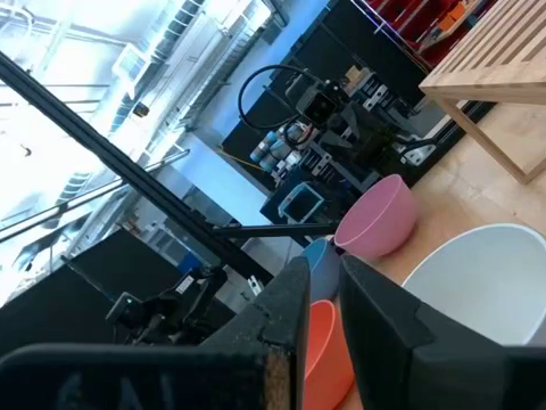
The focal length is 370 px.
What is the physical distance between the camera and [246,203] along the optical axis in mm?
4616

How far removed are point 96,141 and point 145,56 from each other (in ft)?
11.478

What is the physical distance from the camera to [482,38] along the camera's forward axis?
0.332 metres

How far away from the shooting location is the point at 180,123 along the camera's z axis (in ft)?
15.070

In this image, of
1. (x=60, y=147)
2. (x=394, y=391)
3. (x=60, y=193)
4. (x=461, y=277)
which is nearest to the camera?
(x=394, y=391)

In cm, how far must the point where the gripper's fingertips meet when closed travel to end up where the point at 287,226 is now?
67.3

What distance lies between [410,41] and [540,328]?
363.5 centimetres

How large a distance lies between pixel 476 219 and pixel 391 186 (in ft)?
0.579

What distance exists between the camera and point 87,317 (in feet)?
7.567

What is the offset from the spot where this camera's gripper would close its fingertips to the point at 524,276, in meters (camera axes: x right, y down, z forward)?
(0.181, 0.036, 0.166)

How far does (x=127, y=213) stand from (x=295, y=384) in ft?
15.794

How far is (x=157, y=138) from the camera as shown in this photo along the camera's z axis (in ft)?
15.172

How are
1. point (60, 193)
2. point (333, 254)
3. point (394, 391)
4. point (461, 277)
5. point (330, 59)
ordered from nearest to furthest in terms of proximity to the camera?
point (394, 391) < point (461, 277) < point (333, 254) < point (330, 59) < point (60, 193)

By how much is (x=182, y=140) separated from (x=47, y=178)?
5.091 feet

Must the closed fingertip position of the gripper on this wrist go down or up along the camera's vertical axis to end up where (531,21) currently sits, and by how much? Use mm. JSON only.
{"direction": "up", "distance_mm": 149}

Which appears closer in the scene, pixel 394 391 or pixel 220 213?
pixel 394 391

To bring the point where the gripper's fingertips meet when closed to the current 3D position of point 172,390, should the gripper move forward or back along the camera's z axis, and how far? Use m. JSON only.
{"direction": "back", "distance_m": 0.073}

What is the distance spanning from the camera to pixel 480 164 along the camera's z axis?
54.0 centimetres

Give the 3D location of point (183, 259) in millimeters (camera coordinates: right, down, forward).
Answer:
(-877, 533, 3646)

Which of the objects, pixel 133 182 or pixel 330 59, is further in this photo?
pixel 330 59

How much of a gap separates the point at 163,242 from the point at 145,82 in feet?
5.819

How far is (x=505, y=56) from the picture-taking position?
0.800ft

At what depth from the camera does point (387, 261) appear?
1.884 feet

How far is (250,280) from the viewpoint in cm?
82.2

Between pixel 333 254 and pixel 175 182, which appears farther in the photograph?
pixel 175 182

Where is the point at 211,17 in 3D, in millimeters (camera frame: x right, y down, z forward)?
(-672, -2039, 4014)

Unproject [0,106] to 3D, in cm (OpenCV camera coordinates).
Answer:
(-228.4, -82.6, 313.2)
